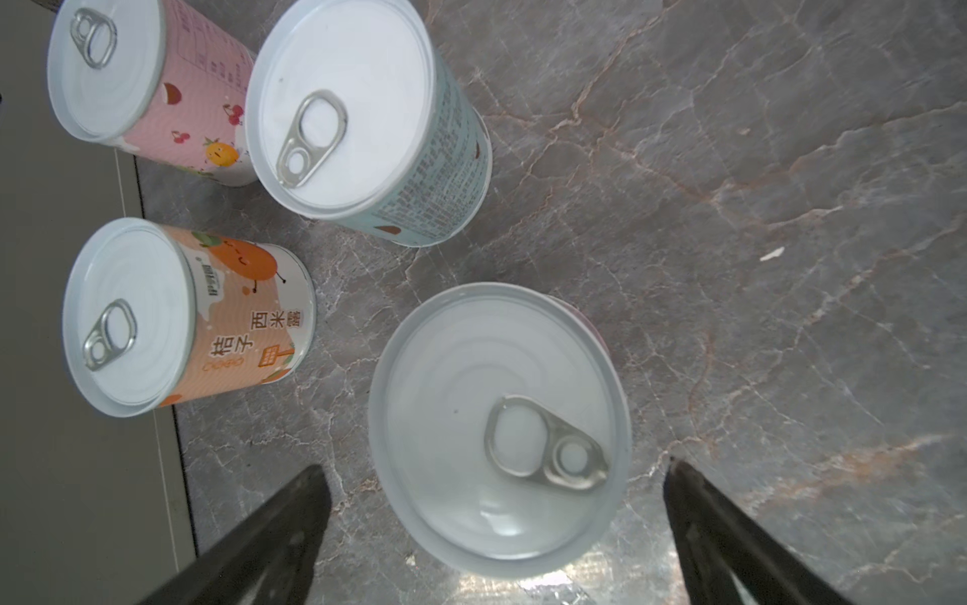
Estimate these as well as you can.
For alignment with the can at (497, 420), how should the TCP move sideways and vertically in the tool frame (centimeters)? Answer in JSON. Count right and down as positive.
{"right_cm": 0.2, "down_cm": -1.4}
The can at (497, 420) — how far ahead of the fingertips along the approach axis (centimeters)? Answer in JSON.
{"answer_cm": 0.9}
